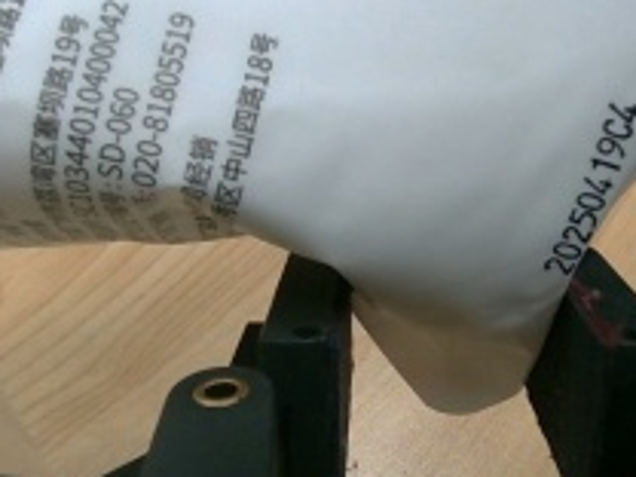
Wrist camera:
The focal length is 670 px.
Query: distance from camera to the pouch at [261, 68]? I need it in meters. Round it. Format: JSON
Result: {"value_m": 0.06}
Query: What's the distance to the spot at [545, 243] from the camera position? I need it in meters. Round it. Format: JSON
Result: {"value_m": 0.07}
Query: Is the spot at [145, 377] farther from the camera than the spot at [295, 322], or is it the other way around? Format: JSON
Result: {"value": "spot at [145, 377]"}
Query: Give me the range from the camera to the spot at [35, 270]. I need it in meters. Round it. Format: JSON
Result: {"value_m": 0.26}
